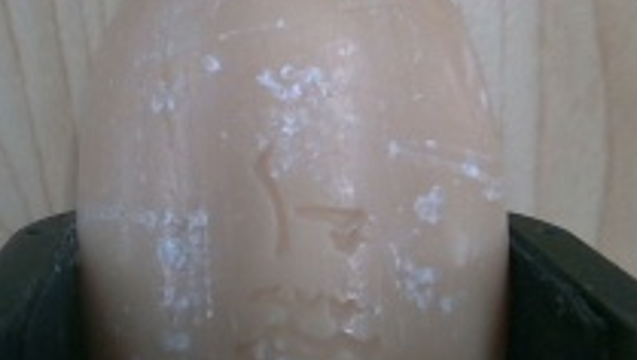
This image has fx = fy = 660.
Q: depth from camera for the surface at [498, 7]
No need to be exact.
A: 13 centimeters
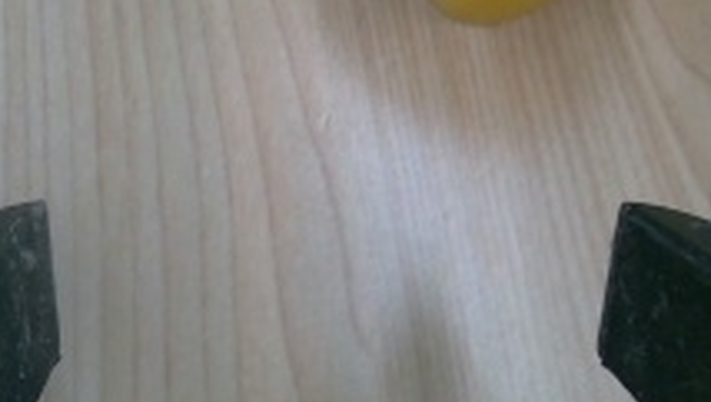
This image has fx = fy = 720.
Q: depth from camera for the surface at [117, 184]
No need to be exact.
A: 16 centimeters
